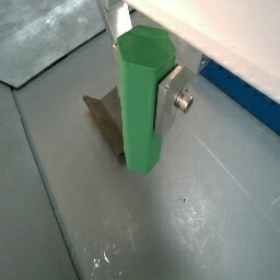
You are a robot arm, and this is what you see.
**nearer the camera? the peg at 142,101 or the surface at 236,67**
surface at 236,67

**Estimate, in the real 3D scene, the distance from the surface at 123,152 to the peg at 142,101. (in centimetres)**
15.7

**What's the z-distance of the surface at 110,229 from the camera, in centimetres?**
25.6

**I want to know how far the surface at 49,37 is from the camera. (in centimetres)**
40.4

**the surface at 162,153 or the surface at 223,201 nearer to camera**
surface at 223,201

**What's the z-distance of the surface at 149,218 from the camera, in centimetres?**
25.7

